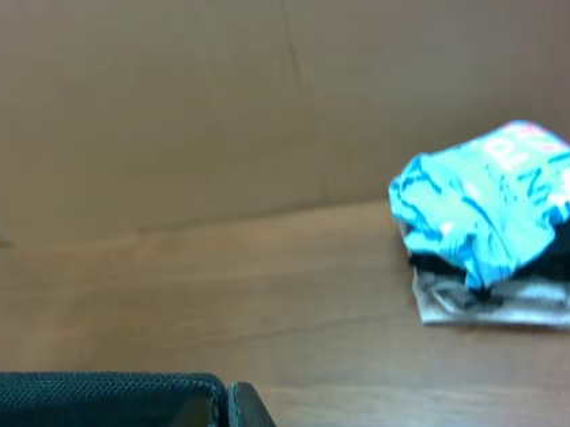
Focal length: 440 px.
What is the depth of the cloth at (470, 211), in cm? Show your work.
Actual span ≈ 23.9 cm
Opposite edges: (411, 252), (568, 145)
Apparent span = √((568 - 411)² + (252 - 145)²) = 190 px
Depth = focal length × actual span / apparent span = 440 × 23.9 / 190 = 55.3 cm
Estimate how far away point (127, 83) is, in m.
0.744
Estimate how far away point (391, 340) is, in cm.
65.0
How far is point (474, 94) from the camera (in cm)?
68.4
